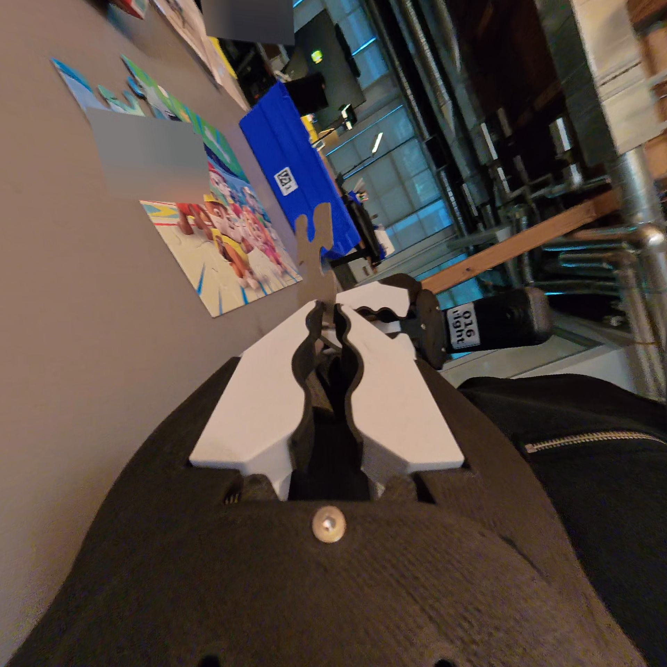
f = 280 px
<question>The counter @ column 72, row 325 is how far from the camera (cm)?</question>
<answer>Around 11.5cm.</answer>
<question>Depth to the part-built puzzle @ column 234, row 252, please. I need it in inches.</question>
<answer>10.9in from the camera.</answer>
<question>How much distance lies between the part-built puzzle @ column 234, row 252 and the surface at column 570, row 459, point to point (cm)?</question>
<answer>roughly 35.9cm</answer>
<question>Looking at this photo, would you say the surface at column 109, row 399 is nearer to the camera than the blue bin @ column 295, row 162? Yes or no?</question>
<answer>yes</answer>
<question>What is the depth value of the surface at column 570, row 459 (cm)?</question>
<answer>Looks like 24.3cm.</answer>
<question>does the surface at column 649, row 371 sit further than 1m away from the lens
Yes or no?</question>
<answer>yes</answer>
